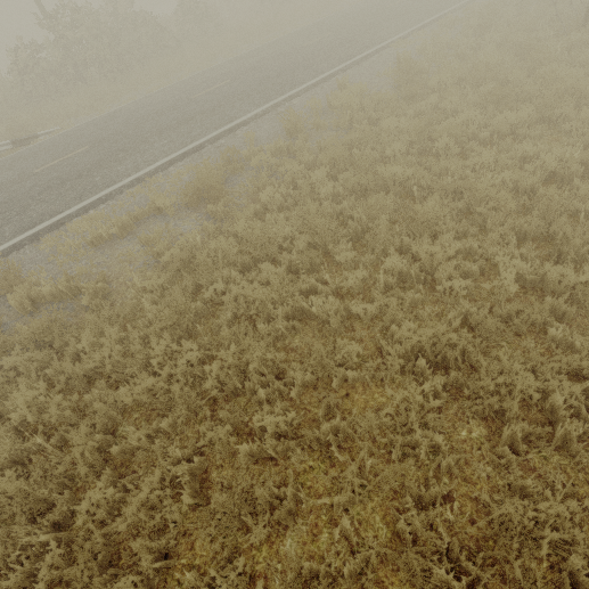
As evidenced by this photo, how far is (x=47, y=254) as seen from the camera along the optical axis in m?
8.14

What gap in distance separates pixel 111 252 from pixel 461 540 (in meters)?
7.52

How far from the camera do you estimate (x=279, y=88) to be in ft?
40.5

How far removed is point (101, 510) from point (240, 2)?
34.7m

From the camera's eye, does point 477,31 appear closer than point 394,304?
No

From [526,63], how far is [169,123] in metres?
10.8

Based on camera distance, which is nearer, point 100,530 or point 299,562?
point 299,562

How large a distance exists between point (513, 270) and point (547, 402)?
5.88 ft

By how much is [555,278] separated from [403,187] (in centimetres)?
356

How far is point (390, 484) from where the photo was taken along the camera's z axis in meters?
3.51

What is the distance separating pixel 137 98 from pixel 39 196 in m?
8.46

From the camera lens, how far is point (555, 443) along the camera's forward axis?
3.55 m

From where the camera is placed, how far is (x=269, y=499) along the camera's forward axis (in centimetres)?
368

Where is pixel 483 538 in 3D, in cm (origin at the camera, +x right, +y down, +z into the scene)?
(170, 218, 326)

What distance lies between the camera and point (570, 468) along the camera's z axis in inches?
136

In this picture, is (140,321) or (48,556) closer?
(48,556)

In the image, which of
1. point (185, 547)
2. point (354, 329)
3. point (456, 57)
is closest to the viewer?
point (185, 547)

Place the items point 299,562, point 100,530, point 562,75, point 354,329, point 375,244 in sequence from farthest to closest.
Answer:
point 562,75, point 375,244, point 354,329, point 100,530, point 299,562

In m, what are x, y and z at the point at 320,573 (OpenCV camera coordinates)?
(0.23, 2.34, 3.09)

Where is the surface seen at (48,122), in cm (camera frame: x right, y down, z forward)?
(-1046, -735, 1575)

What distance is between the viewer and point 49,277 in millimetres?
6875

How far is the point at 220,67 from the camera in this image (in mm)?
16103

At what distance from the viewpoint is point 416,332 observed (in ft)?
15.2
